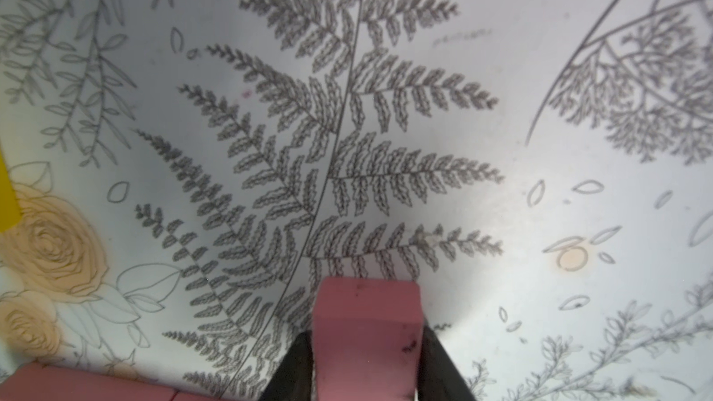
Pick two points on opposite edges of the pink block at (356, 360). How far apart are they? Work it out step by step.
Physical size ≈ 2.7 cm
Edges: (314, 360), (418, 360)
Size in pixels = 418 - 314 = 104 px
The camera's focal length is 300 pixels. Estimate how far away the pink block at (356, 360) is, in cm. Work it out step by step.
Depth = focal length · physical size / size in pixels = 300 · 2.7 / 104 = 7.8 cm
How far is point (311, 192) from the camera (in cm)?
8.3
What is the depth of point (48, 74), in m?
0.08
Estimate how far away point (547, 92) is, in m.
0.07
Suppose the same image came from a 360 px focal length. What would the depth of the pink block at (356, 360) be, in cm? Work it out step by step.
Depth = focal length · physical size / size in pixels = 360 · 2.7 / 104 = 9.3 cm
